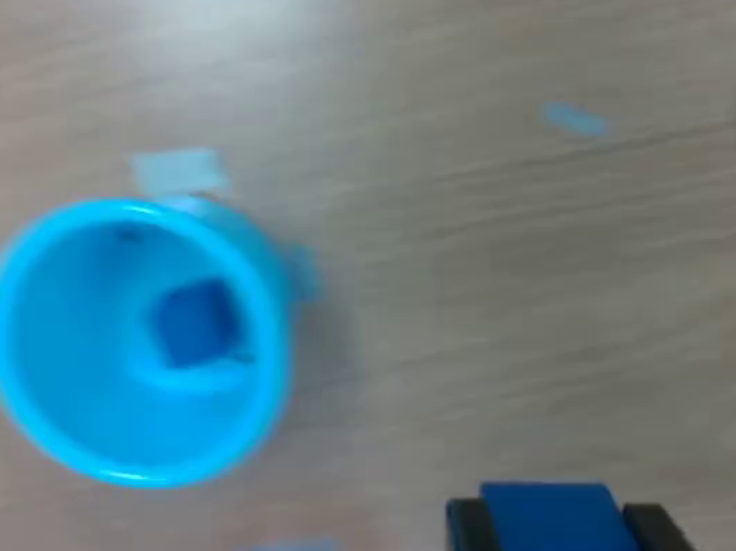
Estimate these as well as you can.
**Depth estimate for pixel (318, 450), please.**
roughly 0.37 metres

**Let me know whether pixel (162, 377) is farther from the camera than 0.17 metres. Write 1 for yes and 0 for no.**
1

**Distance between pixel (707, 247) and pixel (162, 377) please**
roughly 0.23 metres

